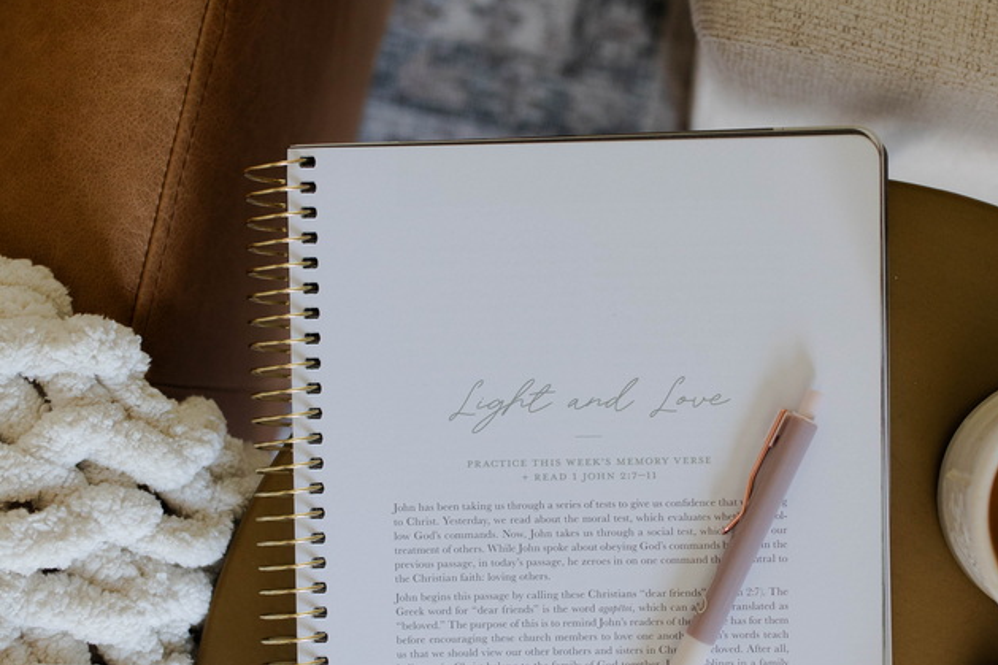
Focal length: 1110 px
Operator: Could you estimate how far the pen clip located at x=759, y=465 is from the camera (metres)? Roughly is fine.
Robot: Somewhere near 0.36 metres.
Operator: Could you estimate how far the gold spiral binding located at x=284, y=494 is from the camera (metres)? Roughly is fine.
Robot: Somewhere near 0.37 metres.
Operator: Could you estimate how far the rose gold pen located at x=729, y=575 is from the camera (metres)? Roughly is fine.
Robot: Somewhere near 0.35 metres.
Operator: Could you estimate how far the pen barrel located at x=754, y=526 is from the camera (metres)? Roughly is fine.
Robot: Somewhere near 0.35 metres.
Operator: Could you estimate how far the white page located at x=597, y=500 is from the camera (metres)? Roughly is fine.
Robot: Somewhere near 0.36 metres.
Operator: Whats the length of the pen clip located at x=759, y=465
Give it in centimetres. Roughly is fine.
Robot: Roughly 4 centimetres.
